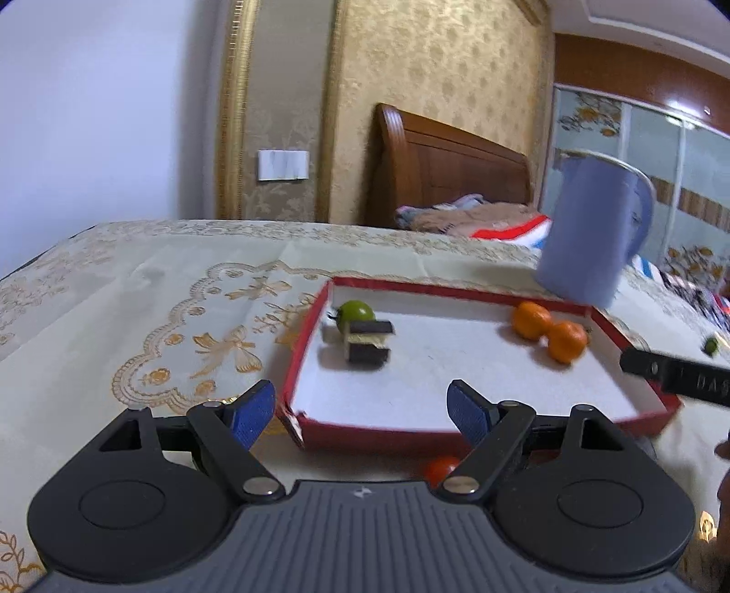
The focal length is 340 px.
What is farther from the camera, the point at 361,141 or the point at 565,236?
the point at 361,141

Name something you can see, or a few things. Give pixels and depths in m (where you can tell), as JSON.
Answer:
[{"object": "embroidered cream cloth", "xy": [160, 297], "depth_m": 0.341}, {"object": "blue electric kettle", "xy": [593, 233], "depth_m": 0.416}, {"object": "shallow red box", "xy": [607, 324], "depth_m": 0.318}, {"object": "small red fruit", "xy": [440, 470]}]

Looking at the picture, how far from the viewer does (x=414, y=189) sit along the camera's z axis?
4.317 feet

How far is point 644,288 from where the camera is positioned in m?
0.58

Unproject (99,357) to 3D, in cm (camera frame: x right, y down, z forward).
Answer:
(-22.9, 4.7, 23.2)

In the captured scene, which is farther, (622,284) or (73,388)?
(622,284)

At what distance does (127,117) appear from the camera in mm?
630

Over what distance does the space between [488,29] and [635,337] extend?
7.032 ft

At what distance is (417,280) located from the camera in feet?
1.49

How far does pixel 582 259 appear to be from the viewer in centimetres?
43.5

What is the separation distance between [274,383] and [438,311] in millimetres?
191

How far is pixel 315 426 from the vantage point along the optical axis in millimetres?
170

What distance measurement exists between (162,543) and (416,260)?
0.51 metres

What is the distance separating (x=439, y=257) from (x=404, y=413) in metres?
0.38

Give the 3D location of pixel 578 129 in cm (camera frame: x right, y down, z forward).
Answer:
(231.5, -184.8, 273.8)

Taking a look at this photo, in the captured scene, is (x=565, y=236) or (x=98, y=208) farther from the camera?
(x=98, y=208)

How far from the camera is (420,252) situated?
567 mm

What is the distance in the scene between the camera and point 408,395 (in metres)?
0.25
